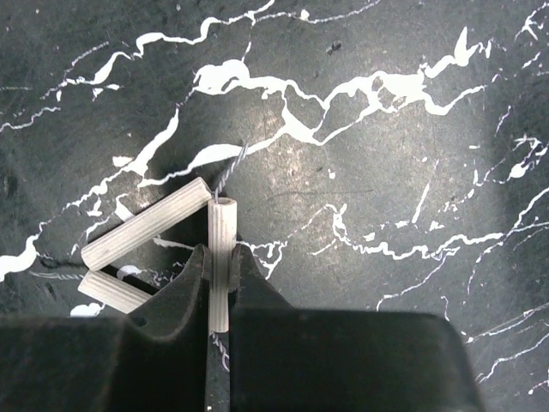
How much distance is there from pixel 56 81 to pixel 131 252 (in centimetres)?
7.0

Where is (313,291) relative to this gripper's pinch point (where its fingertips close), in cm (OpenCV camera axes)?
(3.7, 1.8, 1.5)

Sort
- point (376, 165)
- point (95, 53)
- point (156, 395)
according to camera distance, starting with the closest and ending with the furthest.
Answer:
point (156, 395) → point (95, 53) → point (376, 165)

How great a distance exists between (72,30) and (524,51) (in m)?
0.173

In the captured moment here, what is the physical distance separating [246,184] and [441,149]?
8.1cm

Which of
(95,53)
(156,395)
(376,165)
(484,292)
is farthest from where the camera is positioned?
(484,292)

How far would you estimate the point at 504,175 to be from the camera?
0.166 meters

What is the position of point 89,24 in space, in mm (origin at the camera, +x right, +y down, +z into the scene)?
(-66, -64, 127)

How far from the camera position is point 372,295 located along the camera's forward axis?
168mm

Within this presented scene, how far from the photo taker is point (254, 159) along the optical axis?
14.7 centimetres

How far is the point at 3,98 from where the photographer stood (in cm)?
12.6

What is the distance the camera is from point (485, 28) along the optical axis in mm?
151

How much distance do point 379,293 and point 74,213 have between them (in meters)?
0.133

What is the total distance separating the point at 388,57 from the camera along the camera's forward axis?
147mm

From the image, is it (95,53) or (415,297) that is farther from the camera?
(415,297)

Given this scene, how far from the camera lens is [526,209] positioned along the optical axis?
171 mm

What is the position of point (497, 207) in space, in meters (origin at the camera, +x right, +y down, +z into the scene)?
(0.096, 0.001, 0.169)

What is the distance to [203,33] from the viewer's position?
0.134 m

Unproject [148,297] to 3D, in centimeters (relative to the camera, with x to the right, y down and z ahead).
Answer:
(-5.1, 3.7, 14.7)

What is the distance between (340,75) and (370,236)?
0.067 meters

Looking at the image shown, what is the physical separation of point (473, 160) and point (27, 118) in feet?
0.583

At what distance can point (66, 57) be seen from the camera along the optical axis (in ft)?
0.418

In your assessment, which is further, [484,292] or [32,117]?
[484,292]

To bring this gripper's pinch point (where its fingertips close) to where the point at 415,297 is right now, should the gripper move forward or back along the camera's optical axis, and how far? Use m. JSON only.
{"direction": "forward", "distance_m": 0.024}

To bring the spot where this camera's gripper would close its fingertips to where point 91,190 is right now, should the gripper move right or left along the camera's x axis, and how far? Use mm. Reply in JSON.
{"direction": "left", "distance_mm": 50}

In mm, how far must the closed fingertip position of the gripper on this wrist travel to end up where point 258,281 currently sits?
50
